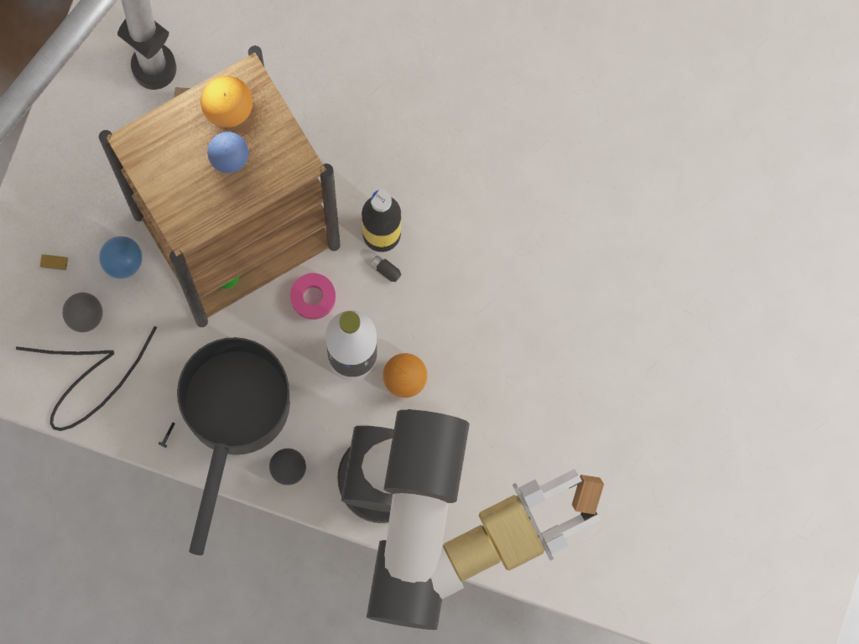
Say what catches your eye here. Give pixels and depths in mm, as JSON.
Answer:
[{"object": "ball", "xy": [82, 312], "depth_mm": 3925}]

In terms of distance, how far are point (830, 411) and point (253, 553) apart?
1.338m

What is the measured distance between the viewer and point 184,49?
4.068 metres

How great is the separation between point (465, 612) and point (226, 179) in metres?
1.550

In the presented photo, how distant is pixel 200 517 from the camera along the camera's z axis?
3.816 m

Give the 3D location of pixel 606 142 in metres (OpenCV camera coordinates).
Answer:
(0.281, -0.283, 4.050)

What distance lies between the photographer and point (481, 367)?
13.058 feet

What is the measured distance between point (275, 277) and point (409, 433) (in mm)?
530

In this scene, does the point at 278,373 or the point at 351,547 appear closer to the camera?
the point at 278,373

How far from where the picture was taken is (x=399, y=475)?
3.556 m

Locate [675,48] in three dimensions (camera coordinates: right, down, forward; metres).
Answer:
(0.392, -0.436, 4.080)

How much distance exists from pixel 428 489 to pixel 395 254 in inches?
22.81

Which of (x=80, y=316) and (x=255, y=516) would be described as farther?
(x=255, y=516)

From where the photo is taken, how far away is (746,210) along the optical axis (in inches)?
158.76

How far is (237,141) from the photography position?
349.4 centimetres

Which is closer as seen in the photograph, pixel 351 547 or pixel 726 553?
pixel 726 553

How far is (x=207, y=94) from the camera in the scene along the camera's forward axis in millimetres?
3497

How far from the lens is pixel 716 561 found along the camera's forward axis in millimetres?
3929
